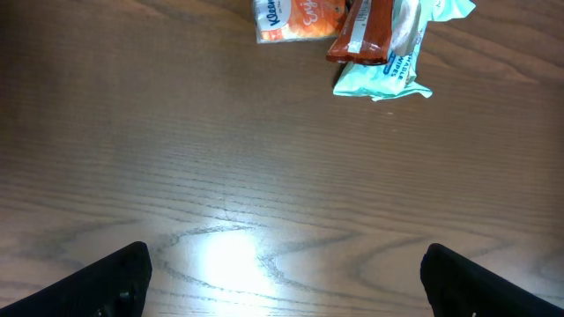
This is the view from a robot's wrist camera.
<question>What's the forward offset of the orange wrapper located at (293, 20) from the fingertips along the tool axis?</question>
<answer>approx. 17.5 centimetres</answer>
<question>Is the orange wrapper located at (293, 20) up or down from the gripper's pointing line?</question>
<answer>up</answer>
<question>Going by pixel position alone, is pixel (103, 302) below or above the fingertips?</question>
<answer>below</answer>
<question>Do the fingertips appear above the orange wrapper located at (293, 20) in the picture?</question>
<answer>no</answer>
